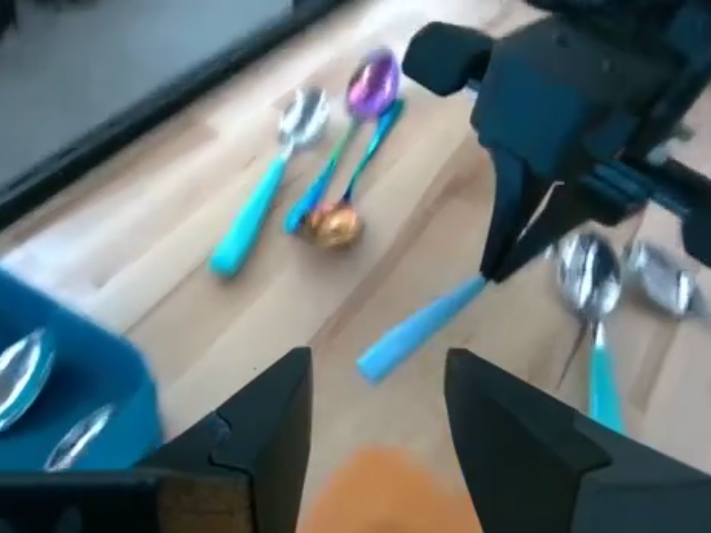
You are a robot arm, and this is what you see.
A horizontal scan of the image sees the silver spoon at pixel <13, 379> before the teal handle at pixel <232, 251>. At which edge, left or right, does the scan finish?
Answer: Right
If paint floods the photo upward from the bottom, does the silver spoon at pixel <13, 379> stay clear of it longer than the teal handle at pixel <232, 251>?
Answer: No
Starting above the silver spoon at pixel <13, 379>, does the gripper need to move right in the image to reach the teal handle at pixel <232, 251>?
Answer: Yes
